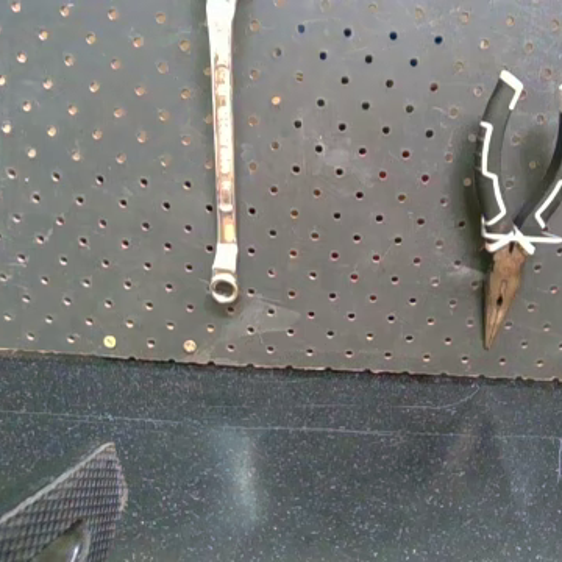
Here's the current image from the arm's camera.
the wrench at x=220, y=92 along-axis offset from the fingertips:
219 millimeters.
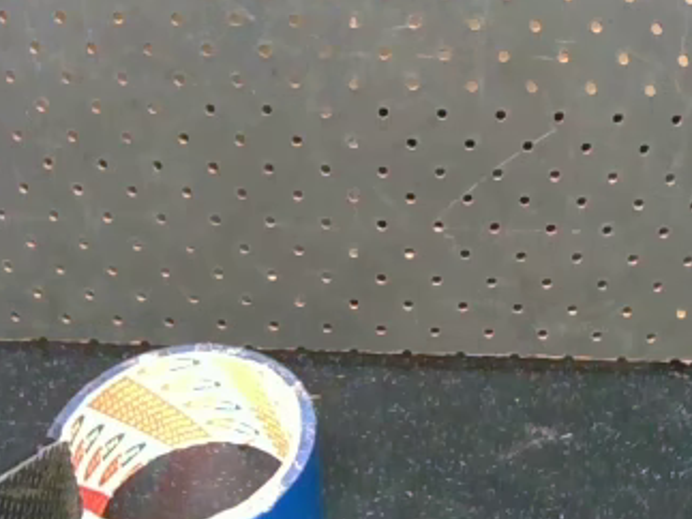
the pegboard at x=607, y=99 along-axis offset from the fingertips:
218 millimeters.
